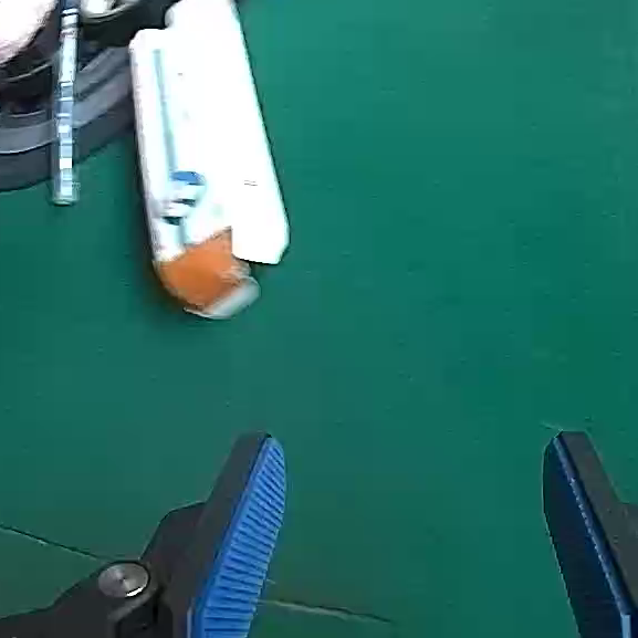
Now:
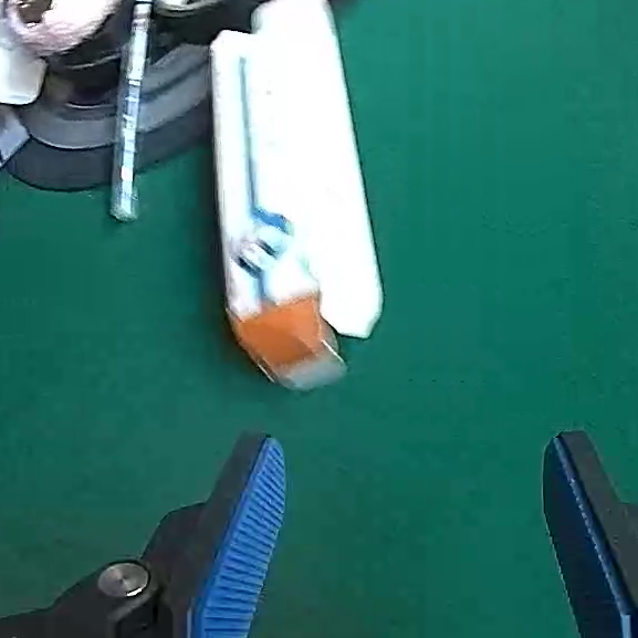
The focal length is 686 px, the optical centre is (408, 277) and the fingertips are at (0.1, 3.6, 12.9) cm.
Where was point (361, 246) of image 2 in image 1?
[268, 192]
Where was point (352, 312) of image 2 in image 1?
[262, 246]
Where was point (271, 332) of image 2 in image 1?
[191, 272]
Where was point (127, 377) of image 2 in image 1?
[75, 341]
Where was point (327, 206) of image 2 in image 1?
[236, 160]
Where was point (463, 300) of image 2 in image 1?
[361, 225]
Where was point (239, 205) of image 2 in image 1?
[160, 171]
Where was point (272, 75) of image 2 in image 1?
[183, 60]
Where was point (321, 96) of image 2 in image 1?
[228, 75]
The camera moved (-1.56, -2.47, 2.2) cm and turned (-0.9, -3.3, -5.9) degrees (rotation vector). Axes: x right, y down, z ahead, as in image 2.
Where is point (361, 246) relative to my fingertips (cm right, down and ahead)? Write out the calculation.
In image 1: (268, 192)
Lens distortion: small
Corrected for the turn = (268, 192) rotated by (0.9, 3.3, 5.9) degrees = (318, 170)
Parallax in y = 170 − 246 = -76 px
Pixels from centre = 170 − 277 = -107 px
Depth = (focal length × move down − pixels from centre × move ahead) ÷ parallax = (686 × (-2.47) − (-107) × 2.2) ÷ (-76) = (-1694.42 − (-235.4)) ÷ (-76) = -1459.02 ÷ (-76) = 19.2 cm
Right of the camera = (x − centre x) × depth ÷ focal length = (361 − 408) × 19.2 ÷ 686 = -1.3 cm
Down from the camera = (y − centre y) × depth ÷ focal length = (246 − 277) × 19.2 ÷ 686 = -0.9 cm
From the fingertips = (right, down, depth) − fingertips = (-1.3, -0.9, 19.2) − (0.1, 3.6, 12.9) = (-1.4, -4.5, 6.3) cm
Between the fingers? no
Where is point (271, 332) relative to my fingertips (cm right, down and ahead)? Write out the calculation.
In image 1: (191, 272)
Lens distortion: small
Corrected for the turn = (191, 272) rotated by (0.9, 3.3, 5.9) degrees = (236, 241)
Parallax in y = 241 − 332 = -91 px
Pixels from centre = 241 − 277 = -36 px
Depth = (focal length × move down − pixels from centre × move ahead) ÷ parallax = (686 × (-2.47) − (-36) × 2.2) ÷ (-91) = (-1694.42 − (-79.2)) ÷ (-91) = -1615.22 ÷ (-91) = 17.7 cm
Right of the camera = (x − centre x) × depth ÷ focal length = (271 − 408) × 17.7 ÷ 686 = -3.5 cm
Down from the camera = (y − centre y) × depth ÷ focal length = (332 − 277) × 17.7 ÷ 686 = 1.4 cm
From the fingertips = (right, down, depth) − fingertips = (-3.5, 1.4, 17.7) − (0.1, 3.6, 12.9) = (-3.6, -2.2, 4.8) cm
Between the fingers? no
